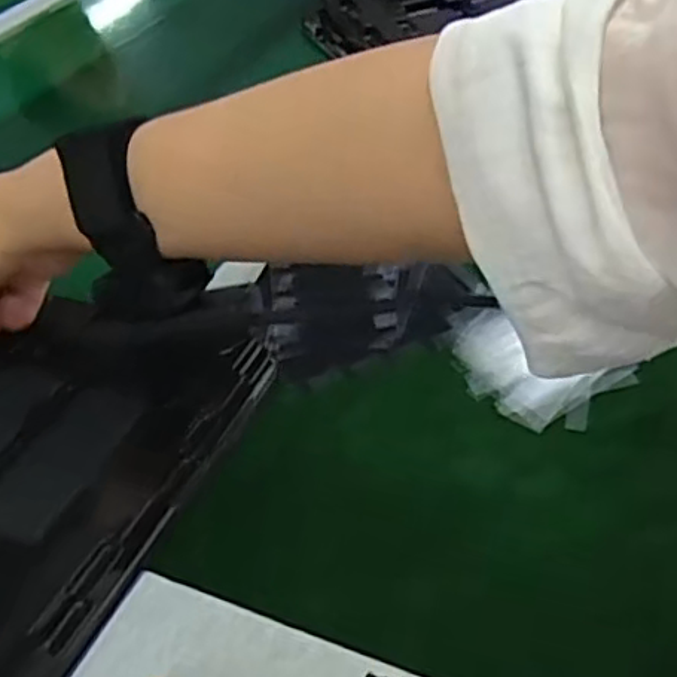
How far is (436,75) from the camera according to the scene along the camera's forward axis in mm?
257

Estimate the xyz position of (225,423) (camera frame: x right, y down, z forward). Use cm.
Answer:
(-4.8, 3.6, 36.7)

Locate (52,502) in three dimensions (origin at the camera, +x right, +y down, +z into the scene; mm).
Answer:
(-112, 64, 346)

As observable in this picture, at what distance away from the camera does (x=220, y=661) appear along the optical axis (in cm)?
30.3

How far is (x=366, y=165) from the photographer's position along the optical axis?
0.889 ft

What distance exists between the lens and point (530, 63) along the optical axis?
0.24 meters

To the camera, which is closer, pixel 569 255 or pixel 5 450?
pixel 569 255

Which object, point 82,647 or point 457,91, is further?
point 82,647

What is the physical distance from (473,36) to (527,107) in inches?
1.19

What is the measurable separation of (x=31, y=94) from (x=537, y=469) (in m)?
1.20

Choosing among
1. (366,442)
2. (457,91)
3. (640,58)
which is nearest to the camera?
(640,58)

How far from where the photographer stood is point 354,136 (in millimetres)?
269

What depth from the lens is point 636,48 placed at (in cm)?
22.2

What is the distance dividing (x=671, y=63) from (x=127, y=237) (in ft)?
0.67

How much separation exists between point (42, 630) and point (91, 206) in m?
0.15

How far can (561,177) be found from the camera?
23.5 cm

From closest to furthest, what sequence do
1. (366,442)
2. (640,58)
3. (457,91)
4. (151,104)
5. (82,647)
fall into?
1. (640,58)
2. (457,91)
3. (82,647)
4. (366,442)
5. (151,104)

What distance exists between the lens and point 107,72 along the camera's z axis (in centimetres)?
135.4

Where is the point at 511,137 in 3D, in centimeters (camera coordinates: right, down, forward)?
(5.0, -5.8, 24.2)

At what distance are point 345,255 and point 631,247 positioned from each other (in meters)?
0.11

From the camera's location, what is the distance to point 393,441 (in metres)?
0.36
